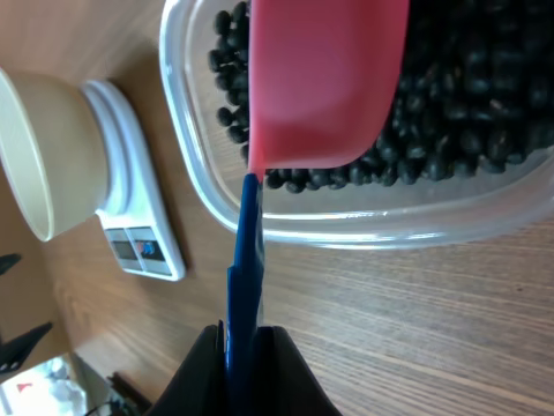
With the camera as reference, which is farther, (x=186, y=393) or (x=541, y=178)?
(x=541, y=178)

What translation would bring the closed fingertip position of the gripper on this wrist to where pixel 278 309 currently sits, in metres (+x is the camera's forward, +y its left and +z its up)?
(0.196, -0.009, -0.043)

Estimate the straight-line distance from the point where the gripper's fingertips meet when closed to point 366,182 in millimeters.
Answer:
88

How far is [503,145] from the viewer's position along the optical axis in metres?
0.112

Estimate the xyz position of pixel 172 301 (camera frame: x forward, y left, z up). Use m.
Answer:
(0.431, 0.123, -0.109)

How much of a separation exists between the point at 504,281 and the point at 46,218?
16.22 inches

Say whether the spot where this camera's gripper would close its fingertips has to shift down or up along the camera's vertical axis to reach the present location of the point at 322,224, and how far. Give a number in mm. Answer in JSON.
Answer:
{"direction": "up", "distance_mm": 28}

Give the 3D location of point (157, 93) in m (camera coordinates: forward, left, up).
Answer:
(0.324, 0.106, 0.102)

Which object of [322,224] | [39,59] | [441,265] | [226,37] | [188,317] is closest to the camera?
[322,224]

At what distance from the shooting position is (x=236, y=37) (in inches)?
6.26

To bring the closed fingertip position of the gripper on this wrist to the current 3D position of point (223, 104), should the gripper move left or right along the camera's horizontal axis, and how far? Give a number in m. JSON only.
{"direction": "left", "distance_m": 0.019}

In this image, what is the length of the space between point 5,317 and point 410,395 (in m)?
1.097

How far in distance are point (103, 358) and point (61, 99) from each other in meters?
0.674

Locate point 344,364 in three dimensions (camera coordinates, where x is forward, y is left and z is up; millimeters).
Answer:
(258, -45, -106)

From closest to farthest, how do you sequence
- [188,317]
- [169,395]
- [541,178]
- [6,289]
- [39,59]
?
[169,395] → [541,178] → [188,317] → [39,59] → [6,289]

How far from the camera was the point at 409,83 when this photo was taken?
0.432 feet

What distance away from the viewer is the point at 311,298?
26.2cm

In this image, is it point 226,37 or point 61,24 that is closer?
point 226,37

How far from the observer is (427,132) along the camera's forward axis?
131 mm

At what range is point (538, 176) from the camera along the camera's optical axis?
9.2 centimetres

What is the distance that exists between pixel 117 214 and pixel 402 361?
11.83 inches

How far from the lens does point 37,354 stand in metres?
0.993

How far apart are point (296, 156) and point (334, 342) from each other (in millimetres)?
185

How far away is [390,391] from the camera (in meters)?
0.236

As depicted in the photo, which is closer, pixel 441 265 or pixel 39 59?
pixel 441 265

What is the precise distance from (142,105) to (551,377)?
349 mm

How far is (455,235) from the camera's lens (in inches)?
4.10
